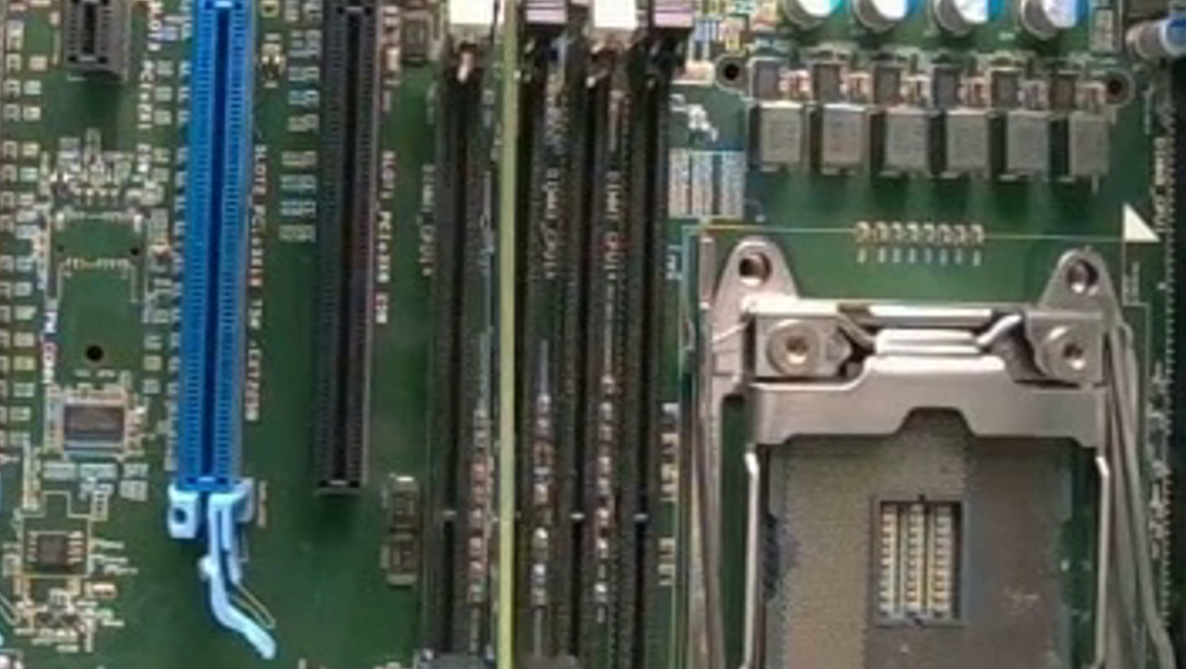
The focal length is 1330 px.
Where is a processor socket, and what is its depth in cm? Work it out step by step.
Location: (928, 542)
Endpoints: (698, 547), (1145, 561)
Apparent size = sqrt((1145 - 698)^2 + (561 - 547)^2) = 447 px
Actual size: about 7.6 cm
Distance = focal length * actual size / apparent size = 1330 * 7.6 / 447 = 22.6 cm
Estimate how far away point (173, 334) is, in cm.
21.5
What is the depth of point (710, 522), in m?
0.215
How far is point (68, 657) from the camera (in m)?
0.212
